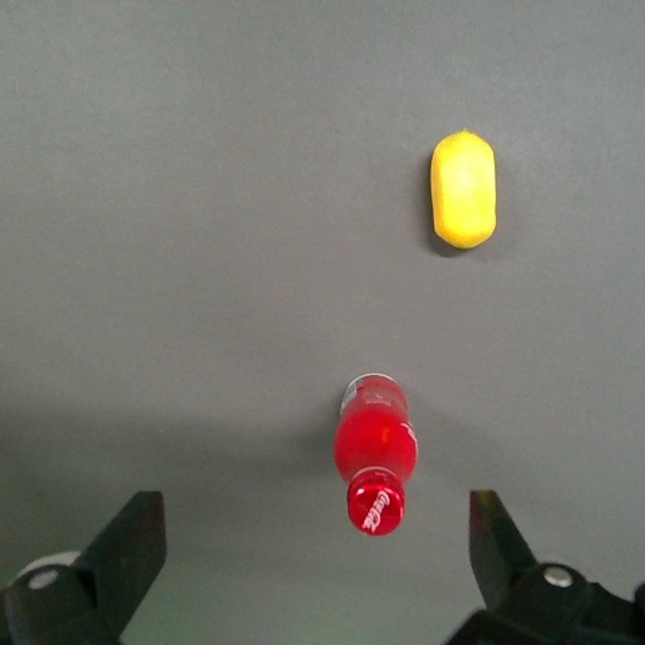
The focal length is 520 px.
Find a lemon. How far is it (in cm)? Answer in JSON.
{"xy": [464, 161], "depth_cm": 36.1}
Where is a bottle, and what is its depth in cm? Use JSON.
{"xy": [374, 442], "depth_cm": 29.0}
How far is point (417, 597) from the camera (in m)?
0.45
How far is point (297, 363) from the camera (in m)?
0.42
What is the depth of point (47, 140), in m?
0.41
